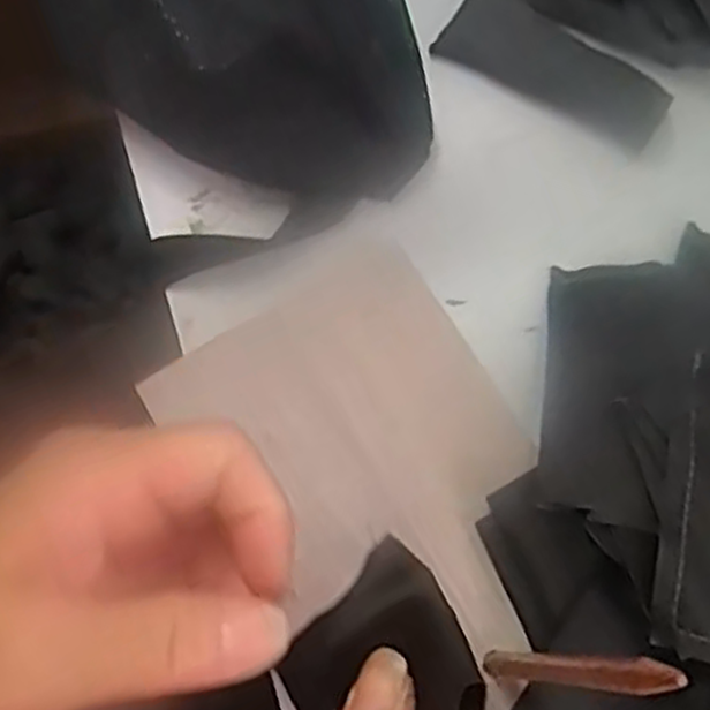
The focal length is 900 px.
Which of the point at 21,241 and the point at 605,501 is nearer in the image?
the point at 605,501

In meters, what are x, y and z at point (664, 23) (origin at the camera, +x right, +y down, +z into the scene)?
(0.139, -0.149, 0.406)

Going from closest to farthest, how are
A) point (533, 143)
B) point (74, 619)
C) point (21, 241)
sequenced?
point (74, 619) < point (533, 143) < point (21, 241)

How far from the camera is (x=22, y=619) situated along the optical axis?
179 millimetres

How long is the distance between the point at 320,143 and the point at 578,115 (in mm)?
121

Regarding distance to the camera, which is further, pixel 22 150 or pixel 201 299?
pixel 22 150

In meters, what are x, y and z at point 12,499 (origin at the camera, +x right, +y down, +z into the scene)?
(-0.073, 0.031, 0.192)

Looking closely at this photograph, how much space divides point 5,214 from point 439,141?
1.962ft

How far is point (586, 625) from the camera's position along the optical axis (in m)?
0.31

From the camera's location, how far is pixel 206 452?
209 millimetres

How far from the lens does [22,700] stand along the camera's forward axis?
179 mm

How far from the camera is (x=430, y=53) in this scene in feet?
1.37

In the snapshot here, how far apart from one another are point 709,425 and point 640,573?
60mm

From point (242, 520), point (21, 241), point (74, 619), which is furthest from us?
point (21, 241)

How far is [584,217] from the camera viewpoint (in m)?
0.40

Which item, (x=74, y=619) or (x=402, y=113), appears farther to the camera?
(x=402, y=113)

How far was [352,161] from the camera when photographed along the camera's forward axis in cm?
38.9

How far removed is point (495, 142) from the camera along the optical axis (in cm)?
40.9

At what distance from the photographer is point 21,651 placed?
178mm

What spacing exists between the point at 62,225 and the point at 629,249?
640 millimetres

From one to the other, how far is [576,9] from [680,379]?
19.1 centimetres

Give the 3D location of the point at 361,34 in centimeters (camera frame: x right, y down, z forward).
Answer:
(0.3, -13.1, 37.1)

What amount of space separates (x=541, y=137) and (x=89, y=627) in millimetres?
308
